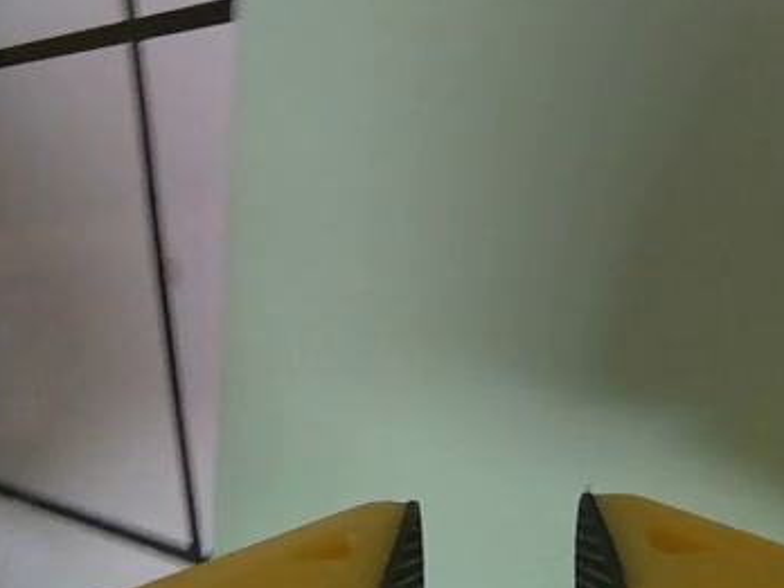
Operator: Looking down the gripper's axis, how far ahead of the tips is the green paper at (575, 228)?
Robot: 32 millimetres
